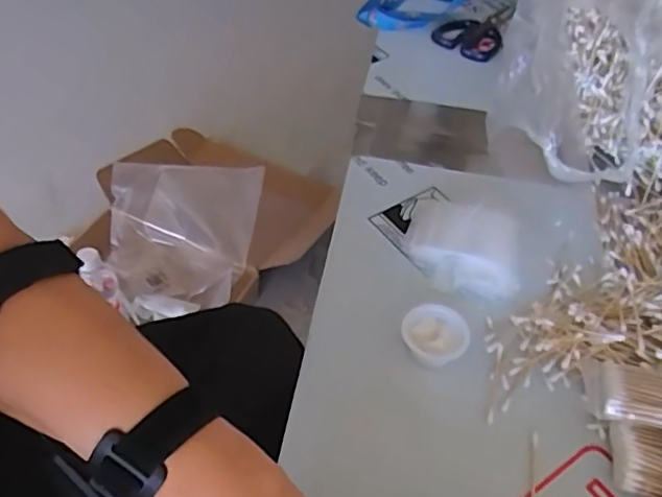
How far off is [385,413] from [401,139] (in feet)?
1.117

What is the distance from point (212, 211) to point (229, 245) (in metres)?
0.067

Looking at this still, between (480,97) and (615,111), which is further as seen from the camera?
(480,97)

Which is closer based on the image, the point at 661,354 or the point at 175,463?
the point at 175,463

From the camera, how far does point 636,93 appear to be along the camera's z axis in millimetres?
570

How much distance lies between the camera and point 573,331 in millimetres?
510

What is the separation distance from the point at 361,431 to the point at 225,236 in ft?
2.021

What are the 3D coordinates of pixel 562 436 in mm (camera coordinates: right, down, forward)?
(177, 145, 466)

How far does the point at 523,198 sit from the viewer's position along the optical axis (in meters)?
0.633

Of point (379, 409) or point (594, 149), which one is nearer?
point (379, 409)

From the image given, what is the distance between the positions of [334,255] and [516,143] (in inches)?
9.44

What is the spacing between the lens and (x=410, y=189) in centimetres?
63.7

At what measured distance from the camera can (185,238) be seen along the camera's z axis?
107.3 centimetres

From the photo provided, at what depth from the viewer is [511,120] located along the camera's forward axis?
0.620m

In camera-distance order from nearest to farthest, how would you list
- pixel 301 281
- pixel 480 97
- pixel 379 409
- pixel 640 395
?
1. pixel 640 395
2. pixel 379 409
3. pixel 480 97
4. pixel 301 281

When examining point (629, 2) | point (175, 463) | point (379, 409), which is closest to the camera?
point (175, 463)

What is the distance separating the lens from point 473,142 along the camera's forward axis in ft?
2.268

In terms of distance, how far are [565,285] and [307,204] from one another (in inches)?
30.25

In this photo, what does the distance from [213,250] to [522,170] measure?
23.07 inches

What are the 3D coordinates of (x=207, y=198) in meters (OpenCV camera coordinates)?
(-0.217, -0.087, 1.065)

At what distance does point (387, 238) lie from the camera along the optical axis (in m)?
0.599

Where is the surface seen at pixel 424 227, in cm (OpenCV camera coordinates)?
(9.4, -2.1, 60.9)

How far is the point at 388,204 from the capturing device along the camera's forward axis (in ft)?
2.043
